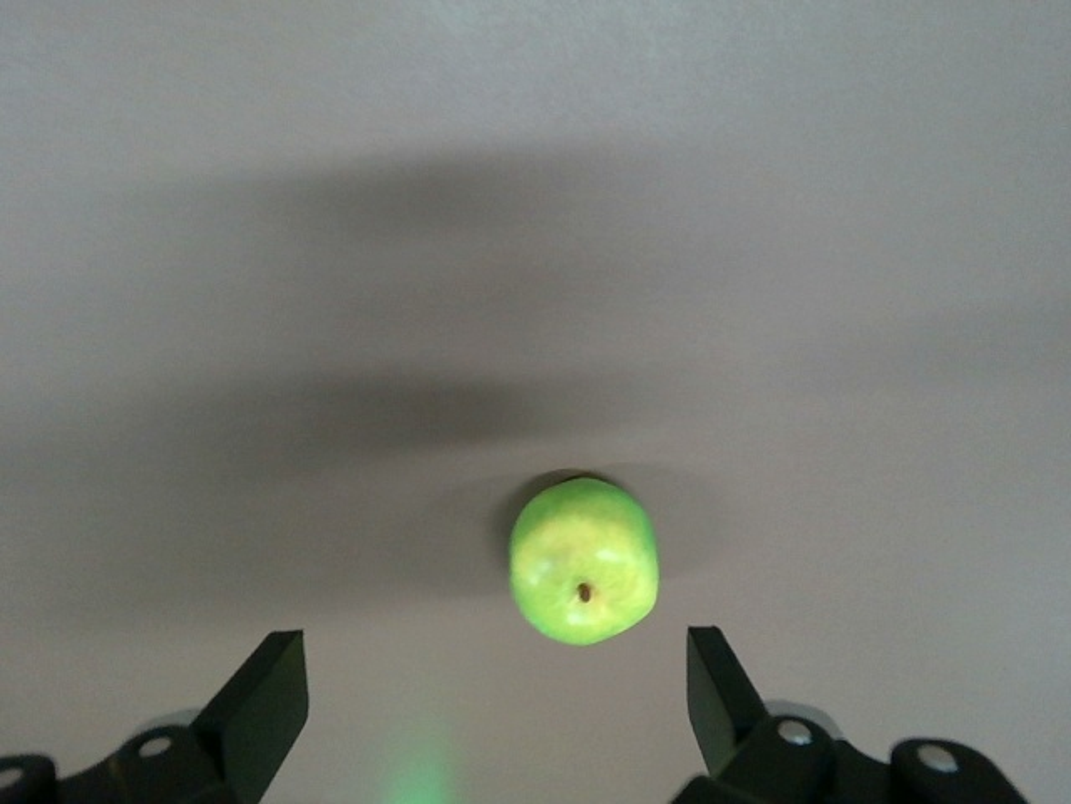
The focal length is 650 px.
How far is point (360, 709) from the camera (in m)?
0.44
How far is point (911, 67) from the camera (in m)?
0.28
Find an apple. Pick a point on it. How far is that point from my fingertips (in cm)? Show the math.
Where the fingertips would meet: at (496, 640), depth: about 16.4 cm
Apple: at (581, 540), depth: about 31.9 cm
Forward = object depth - fingertip depth = 31.9 - 16.4 = 15.5 cm
Right of the fingertips: about 3.1 cm
Down from the fingertips: about 0.7 cm
Total distance = sqrt(forward^2 + right^2 + down^2) = sqrt(15.5^2 + 3.1^2 + 0.7^2) = 15.8 cm
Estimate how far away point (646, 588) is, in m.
0.33
